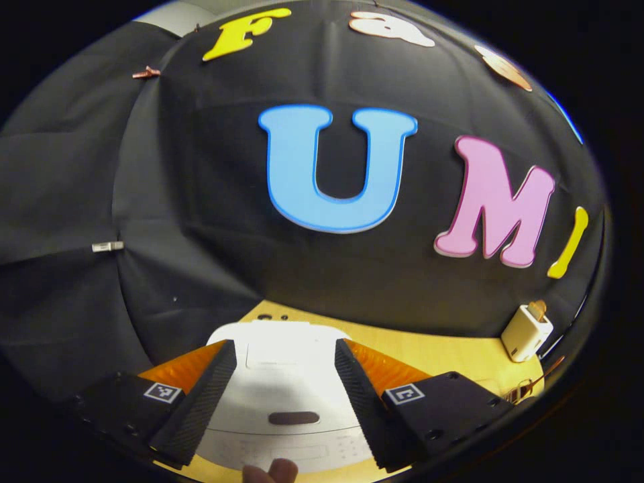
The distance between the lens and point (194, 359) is 9.7 cm.
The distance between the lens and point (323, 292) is 60.0 cm.
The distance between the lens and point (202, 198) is 53.4 cm.
